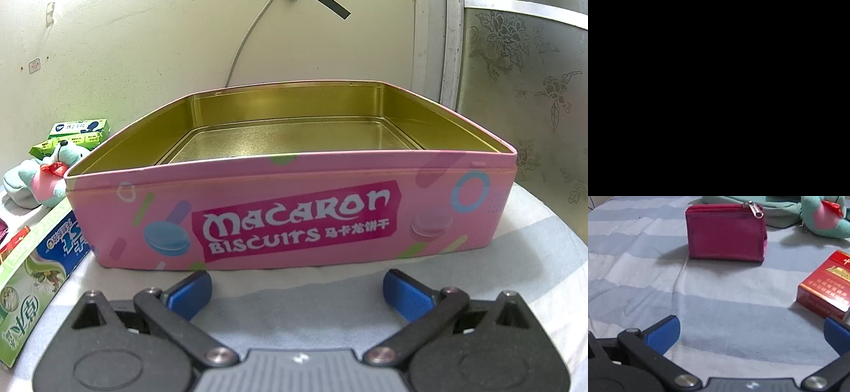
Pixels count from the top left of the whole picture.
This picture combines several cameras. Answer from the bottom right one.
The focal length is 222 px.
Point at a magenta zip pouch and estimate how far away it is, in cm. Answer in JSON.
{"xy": [725, 231], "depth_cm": 24.7}
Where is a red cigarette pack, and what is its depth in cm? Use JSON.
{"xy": [836, 284], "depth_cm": 20.4}
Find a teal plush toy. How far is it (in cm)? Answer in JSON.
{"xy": [827, 214], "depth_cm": 28.5}
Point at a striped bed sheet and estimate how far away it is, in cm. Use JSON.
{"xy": [608, 253], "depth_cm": 28.5}
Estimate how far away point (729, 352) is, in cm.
17.3
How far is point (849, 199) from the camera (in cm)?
47.1
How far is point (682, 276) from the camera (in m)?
0.247
